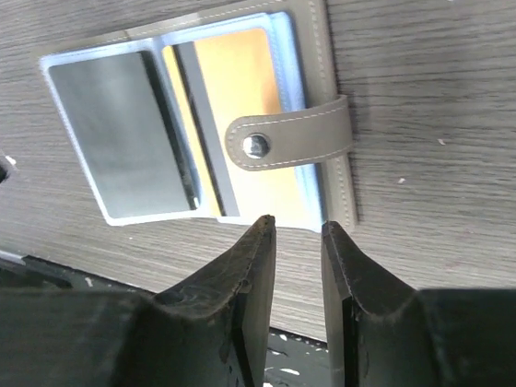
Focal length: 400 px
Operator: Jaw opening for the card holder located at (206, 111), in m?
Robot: 0.10 m
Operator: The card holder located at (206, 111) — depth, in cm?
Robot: 18 cm
